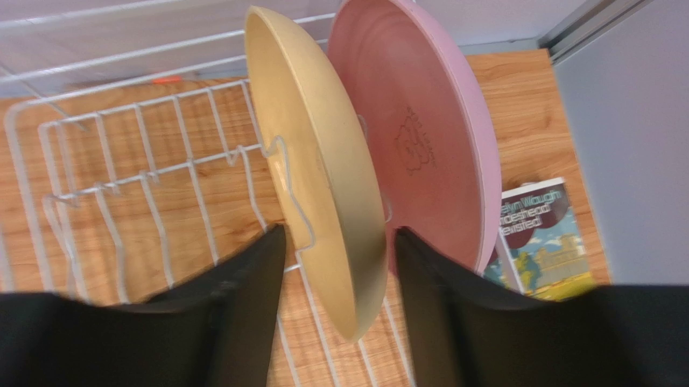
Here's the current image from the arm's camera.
From where this photo was taken, how far away is the point at 60,234? Report lengths in millimeters. Use a full sentence. -> In this image, the depth of the point at 60,234 is roughly 286 mm.
Range to the pink plate near 420,121? Report lengths in millimeters. Use a full sentence. -> Relative to the camera, the pink plate near 420,121 sits at a depth of 200 mm.
Which object lies further away from the lens, the point at 125,275 or the point at 458,192? Use a full sentence. -> Comparing the point at 458,192 and the point at 125,275, the more distant object is the point at 125,275.
Camera distance of the point at 92,40? Report lengths in millimeters. Use a full sentence. -> Measured from the camera, the point at 92,40 is 263 mm away.
camera to the point at 417,284 distance pls
Report lengths in millimeters. Use a full sentence. -> The estimated depth of the point at 417,284 from the camera is 94 mm.
